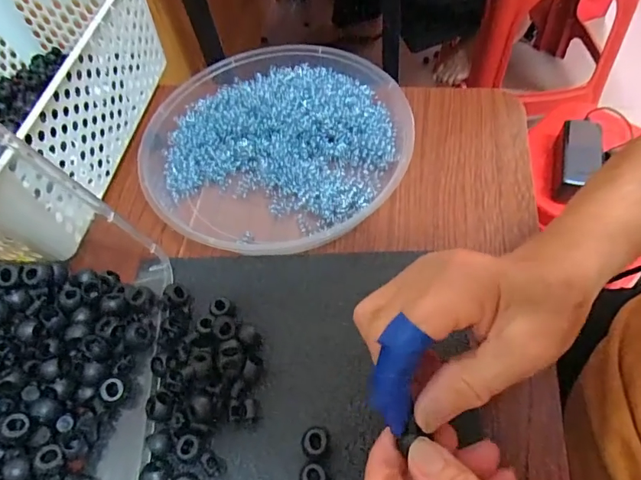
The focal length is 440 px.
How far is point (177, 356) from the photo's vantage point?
302 millimetres

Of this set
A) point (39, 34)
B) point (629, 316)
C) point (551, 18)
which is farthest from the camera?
point (551, 18)

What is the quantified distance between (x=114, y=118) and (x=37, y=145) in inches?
4.09

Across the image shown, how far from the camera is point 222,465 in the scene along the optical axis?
0.886ft

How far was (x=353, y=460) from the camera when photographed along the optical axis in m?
0.26

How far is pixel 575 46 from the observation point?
1.22 meters

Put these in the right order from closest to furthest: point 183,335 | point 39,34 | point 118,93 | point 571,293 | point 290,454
point 571,293
point 290,454
point 183,335
point 118,93
point 39,34

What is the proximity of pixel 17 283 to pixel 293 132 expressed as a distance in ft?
0.78

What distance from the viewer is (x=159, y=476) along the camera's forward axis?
0.26 m

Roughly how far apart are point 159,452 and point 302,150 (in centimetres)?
25.5

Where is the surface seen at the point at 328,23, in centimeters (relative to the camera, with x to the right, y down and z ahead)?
(2.2, -59.8, 121.1)

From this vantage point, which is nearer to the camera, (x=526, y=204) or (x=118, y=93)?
(x=526, y=204)

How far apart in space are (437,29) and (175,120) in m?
0.81

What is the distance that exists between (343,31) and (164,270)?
3.644 feet

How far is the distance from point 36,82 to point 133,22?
150mm

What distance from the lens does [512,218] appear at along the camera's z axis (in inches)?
13.84

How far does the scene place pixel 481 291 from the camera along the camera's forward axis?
0.626 feet

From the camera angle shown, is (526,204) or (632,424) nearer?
(632,424)

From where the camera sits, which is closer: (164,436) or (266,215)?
(164,436)

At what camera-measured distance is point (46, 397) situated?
27.9 centimetres

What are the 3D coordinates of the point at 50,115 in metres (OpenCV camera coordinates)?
(-0.200, -0.093, 0.325)

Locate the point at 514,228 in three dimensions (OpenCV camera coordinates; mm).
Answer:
(152, -9, 345)

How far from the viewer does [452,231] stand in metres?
0.36
